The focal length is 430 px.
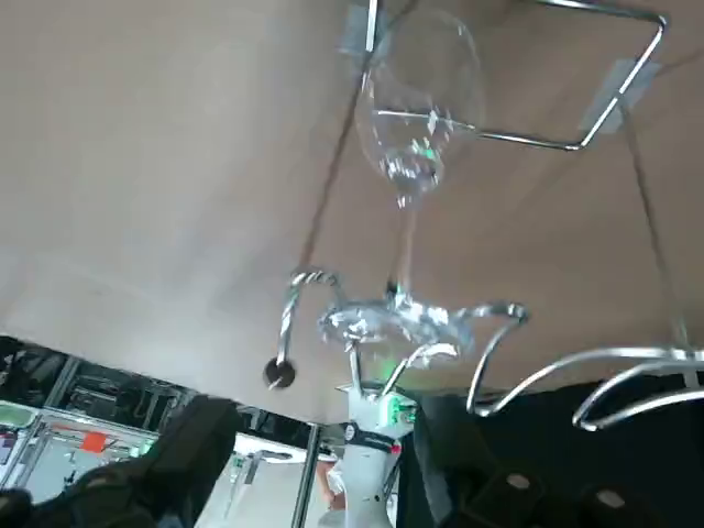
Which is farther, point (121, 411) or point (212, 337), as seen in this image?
point (121, 411)

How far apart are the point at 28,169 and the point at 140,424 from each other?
17.399ft

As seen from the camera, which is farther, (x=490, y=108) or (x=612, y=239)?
(x=612, y=239)

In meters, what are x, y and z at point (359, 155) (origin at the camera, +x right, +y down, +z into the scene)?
(0.004, -0.114, 0.431)

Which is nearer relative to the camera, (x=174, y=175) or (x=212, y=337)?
(x=174, y=175)

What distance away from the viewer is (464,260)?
559 mm

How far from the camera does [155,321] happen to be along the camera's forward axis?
988 millimetres

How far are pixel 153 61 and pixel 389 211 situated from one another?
10.97 inches

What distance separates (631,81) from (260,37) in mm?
289

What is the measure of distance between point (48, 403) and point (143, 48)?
5.391m

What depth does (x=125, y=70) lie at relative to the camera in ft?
1.272

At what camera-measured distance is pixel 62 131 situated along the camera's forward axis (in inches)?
18.61

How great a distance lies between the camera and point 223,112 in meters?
0.412

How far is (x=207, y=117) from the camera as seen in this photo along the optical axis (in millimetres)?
420

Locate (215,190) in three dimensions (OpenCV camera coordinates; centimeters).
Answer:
(-17.2, -9.6, 52.2)

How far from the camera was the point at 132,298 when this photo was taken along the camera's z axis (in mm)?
887

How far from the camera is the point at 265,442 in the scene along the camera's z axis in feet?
10.683
